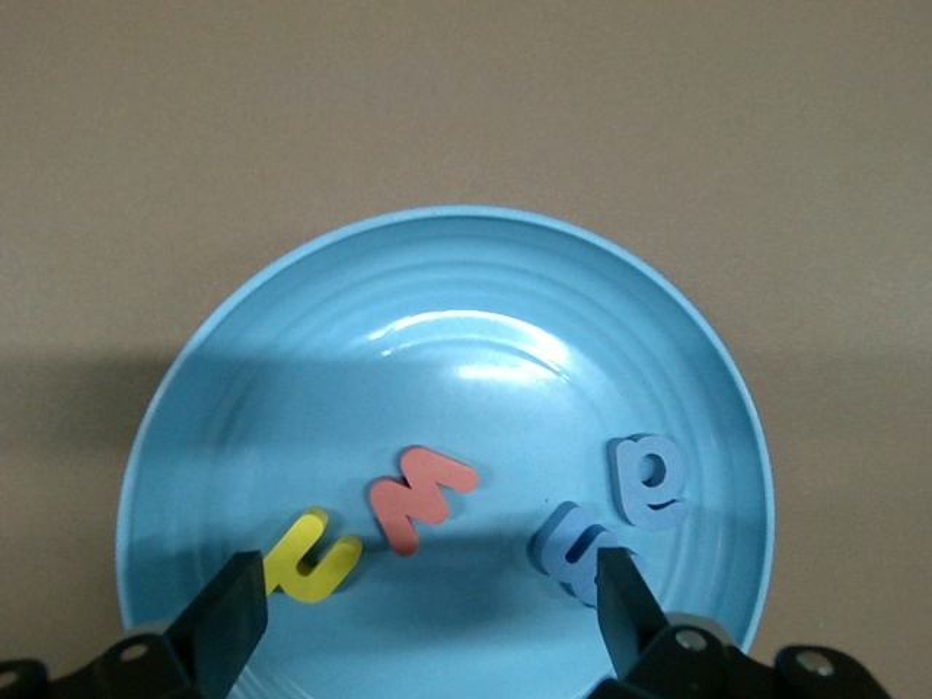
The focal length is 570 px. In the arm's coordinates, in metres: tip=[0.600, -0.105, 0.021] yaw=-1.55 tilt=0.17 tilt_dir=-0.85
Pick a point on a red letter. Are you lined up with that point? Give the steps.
Red letter: at (421, 495)
Where the gripper would land: (426, 532)
Gap right in the picture ≈ -0.003 m
Gap up in the picture ≈ 0.015 m
Picture right, in the arm's axes = (cos(yaw), sin(yaw)) = (cos(-1.55), sin(-1.55)) = (0.021, -1.000)
Picture up, in the arm's axes = (-sin(yaw), cos(yaw)) = (1.000, 0.021)
Move = gap right × picture right + gap up × picture up = -0.003 × (0.021, -1.000) + 0.015 × (1.000, 0.021) = (0.015, 0.003) m
Target = tip + move = (0.600, -0.105) + (0.015, 0.003) = (0.615, -0.102) m
Length of the move = √(0.015² + 0.003²) = 0.015 m
Lined up (within 0.02 m)? 0.015 < 0.02, so yes
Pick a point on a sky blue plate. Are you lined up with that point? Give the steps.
Sky blue plate: at (439, 322)
Where the gripper would land: (426, 532)
Gap right in the picture ≈ 0.004 m
Gap up in the picture ≈ 0.070 m
Picture right, in the arm's axes = (cos(yaw), sin(yaw)) = (cos(-1.55), sin(-1.55)) = (0.021, -1.000)
Picture up, in the arm's axes = (-sin(yaw), cos(yaw)) = (1.000, 0.021)
Move = gap right × picture right + gap up × picture up = 0.004 × (0.021, -1.000) + 0.070 × (1.000, 0.021) = (0.070, -0.003) m
Target = tip + move = (0.600, -0.105) + (0.070, -0.003) = (0.670, -0.108) m
Length of the move = √(0.070² + (-0.003)²) = 0.070 m
Lined up (within 0.02 m)? 0.070 ≥ 0.02, so no
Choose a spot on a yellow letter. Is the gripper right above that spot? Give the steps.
Yellow letter: at (306, 586)
Where the gripper would land: (426, 532)
Gap right in the picture ≈ -0.038 m
Gap up in the picture ≈ -0.012 m
Picture right, in the arm's axes = (cos(yaw), sin(yaw)) = (cos(-1.55), sin(-1.55)) = (0.021, -1.000)
Picture up, in the arm's axes = (-sin(yaw), cos(yaw)) = (1.000, 0.021)
Move = gap right × picture right + gap up × picture up = -0.038 × (0.021, -1.000) + (-0.012) × (1.000, 0.021) = (-0.013, 0.038) m
Target = tip + move = (0.600, -0.105) + (-0.013, 0.038) = (0.587, -0.067) m
Length of the move = √((-0.013)² + 0.038²) = 0.040 m
Lined up (within 0.02 m)? 0.040 ≥ 0.02, so no
